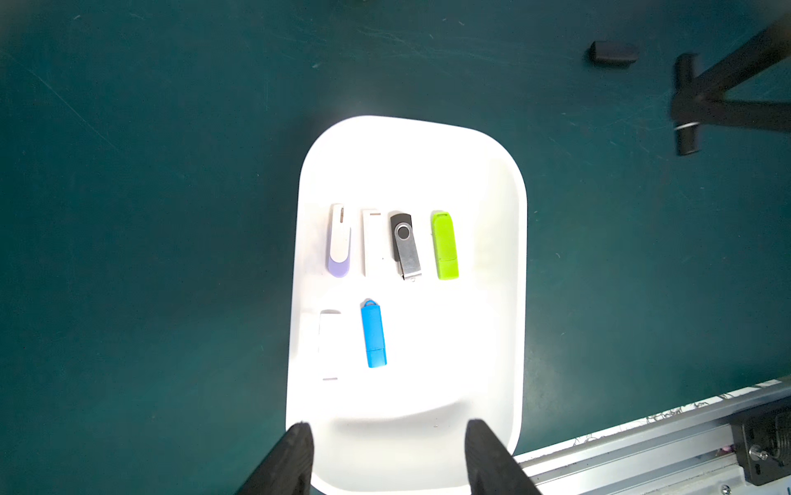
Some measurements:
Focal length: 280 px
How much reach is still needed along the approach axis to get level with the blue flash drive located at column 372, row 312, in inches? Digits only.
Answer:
5.4
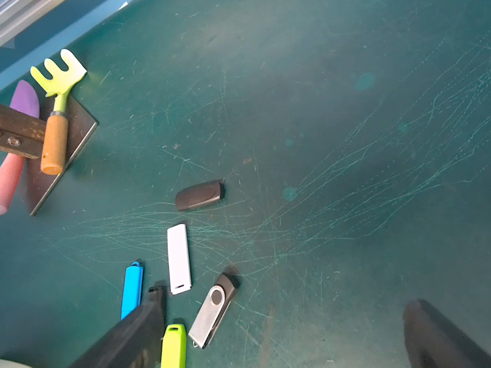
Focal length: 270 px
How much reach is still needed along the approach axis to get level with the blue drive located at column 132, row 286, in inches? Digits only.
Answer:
5.1
